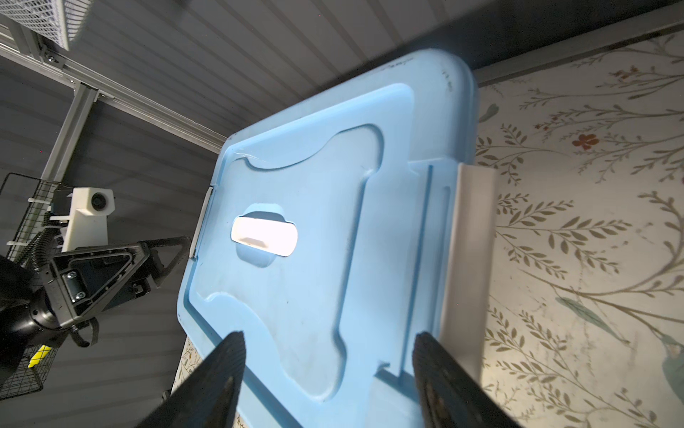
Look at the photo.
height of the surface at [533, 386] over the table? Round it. About 0 cm
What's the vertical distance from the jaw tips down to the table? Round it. About 21 cm
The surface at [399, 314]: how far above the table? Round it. About 18 cm
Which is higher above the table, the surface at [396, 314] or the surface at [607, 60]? The surface at [396, 314]
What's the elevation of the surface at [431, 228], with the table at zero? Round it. About 18 cm
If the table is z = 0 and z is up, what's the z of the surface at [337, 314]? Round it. About 18 cm
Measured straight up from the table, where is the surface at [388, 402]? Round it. About 18 cm
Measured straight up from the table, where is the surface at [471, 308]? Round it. About 17 cm
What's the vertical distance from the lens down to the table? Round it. About 29 cm
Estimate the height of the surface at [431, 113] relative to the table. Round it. About 18 cm
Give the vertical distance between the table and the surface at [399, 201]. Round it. About 18 cm
